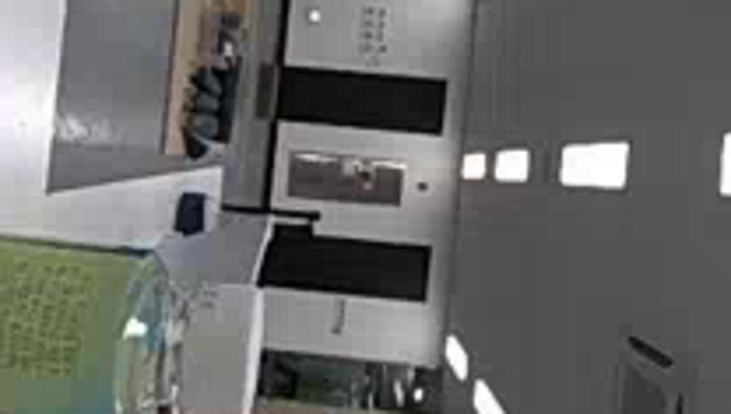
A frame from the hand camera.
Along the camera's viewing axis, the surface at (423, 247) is 7.99 meters out.
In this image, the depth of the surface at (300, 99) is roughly 7.21 meters.
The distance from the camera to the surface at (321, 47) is 7.25 meters.
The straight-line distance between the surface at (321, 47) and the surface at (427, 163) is 1.69 meters.
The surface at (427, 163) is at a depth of 8.00 meters.
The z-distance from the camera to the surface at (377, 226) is 7.80 meters.
